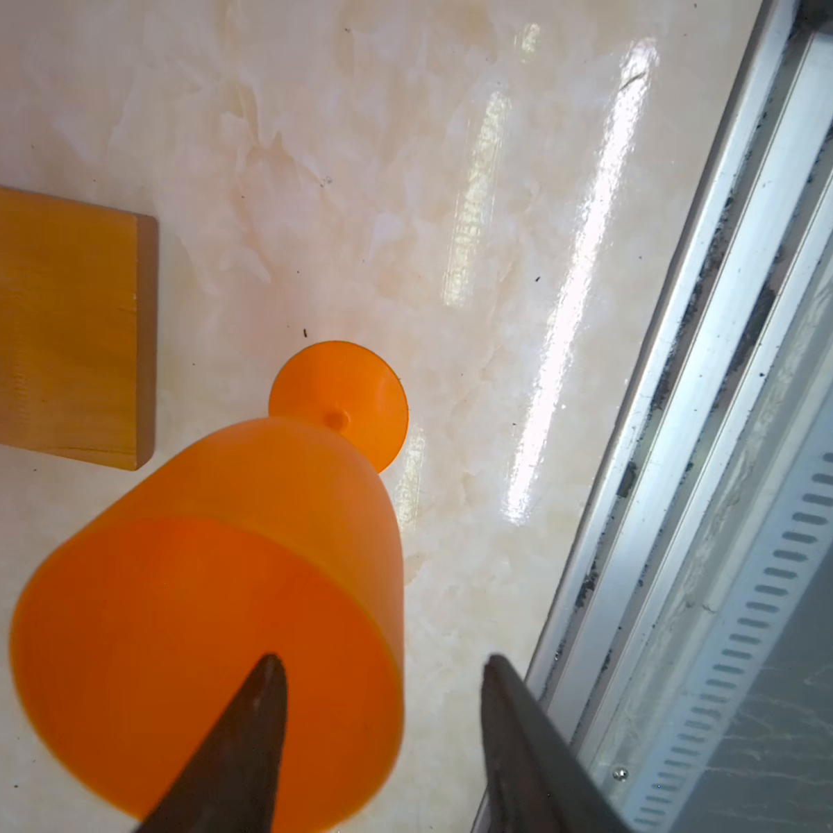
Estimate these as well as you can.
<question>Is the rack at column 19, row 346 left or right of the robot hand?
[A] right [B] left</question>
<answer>B</answer>
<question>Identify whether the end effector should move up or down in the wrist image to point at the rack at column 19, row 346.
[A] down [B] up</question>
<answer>B</answer>
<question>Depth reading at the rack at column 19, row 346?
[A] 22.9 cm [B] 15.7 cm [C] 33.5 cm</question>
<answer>A</answer>
